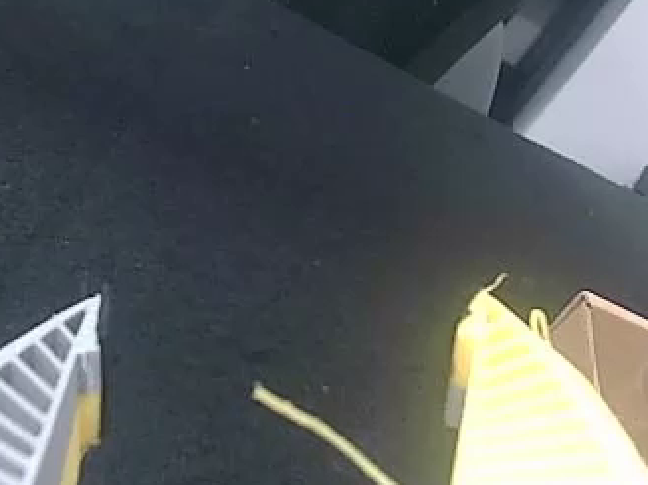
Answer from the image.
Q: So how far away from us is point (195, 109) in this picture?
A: about 0.349 metres
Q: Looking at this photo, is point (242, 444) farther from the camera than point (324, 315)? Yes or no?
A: no
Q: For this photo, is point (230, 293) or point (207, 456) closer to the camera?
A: point (207, 456)
